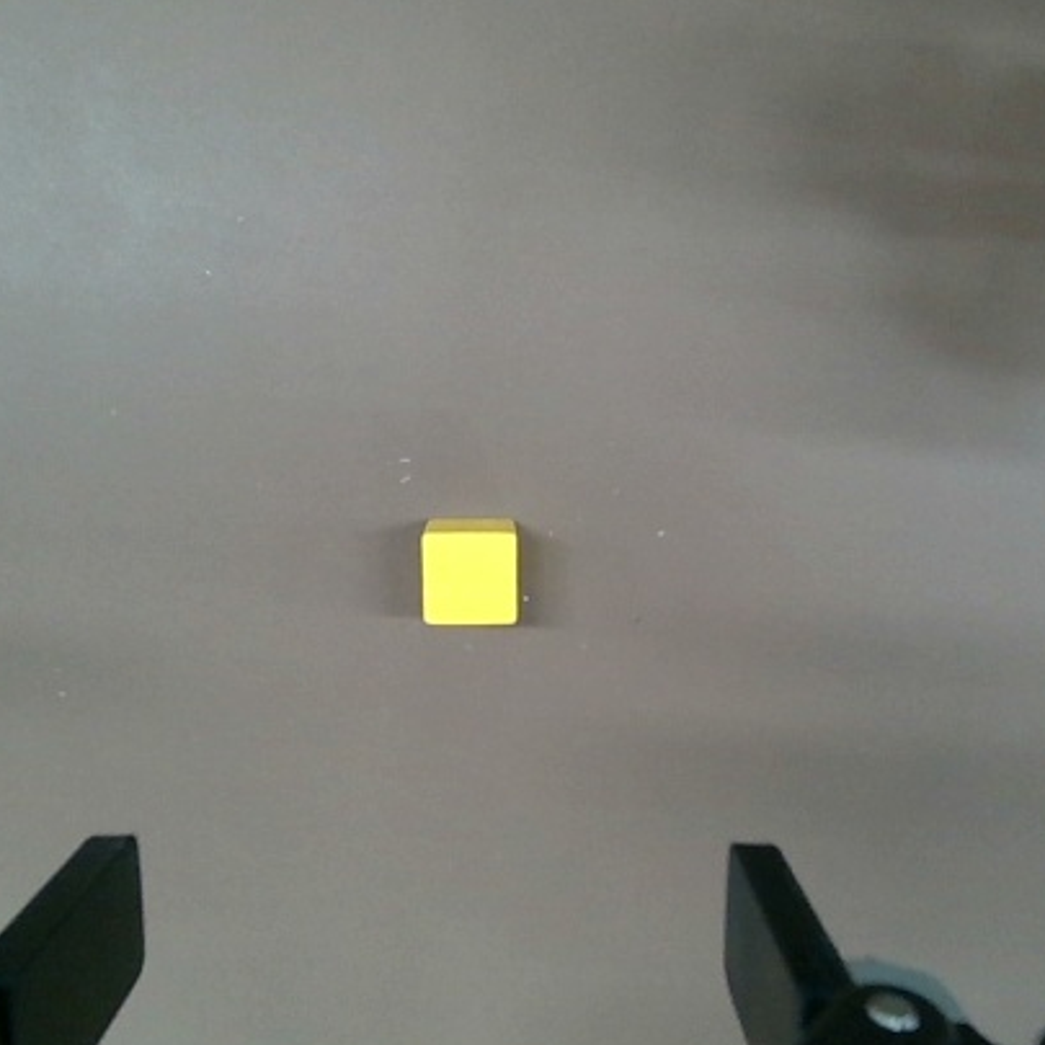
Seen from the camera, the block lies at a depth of 52.2 cm.
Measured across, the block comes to 4.8 cm.
